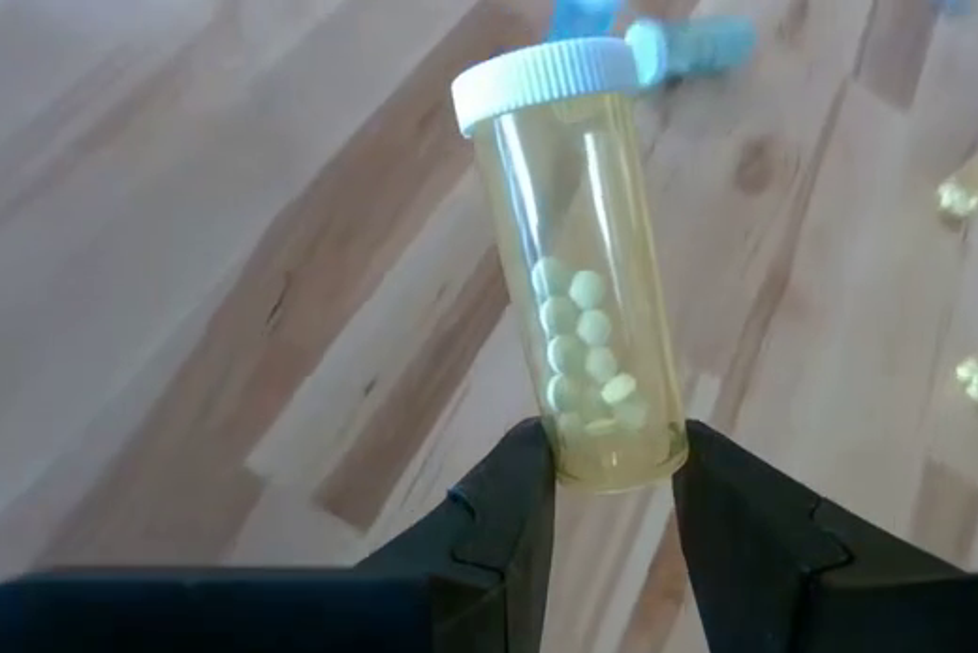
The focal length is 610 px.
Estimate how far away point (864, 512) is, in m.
0.247
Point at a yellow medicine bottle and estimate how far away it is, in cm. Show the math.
Location: (574, 264)
Edges: (535, 45), (644, 481)
Size in the image = sqrt((644 - 535)^2 + (481 - 45)^2) = 449 px
Real size: about 6.5 cm
Depth = focal length * real size / size in the image = 610 * 6.5 / 449 = 8.8 cm
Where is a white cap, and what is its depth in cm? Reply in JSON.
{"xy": [542, 85], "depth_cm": 8.4}
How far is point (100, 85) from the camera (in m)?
0.227
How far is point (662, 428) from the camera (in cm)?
9.4
